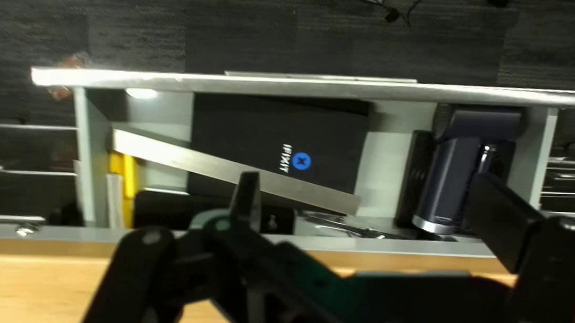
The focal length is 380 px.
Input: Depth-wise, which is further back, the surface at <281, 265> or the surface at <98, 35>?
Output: surface at <98, 35>
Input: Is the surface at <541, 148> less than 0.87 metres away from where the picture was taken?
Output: yes
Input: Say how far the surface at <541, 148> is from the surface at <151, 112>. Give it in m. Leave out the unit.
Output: 0.503
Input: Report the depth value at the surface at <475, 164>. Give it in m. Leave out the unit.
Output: 0.459
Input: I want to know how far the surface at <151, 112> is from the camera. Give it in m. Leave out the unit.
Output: 0.486
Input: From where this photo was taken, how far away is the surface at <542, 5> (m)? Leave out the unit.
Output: 1.166
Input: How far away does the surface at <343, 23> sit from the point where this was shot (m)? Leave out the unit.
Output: 1.199
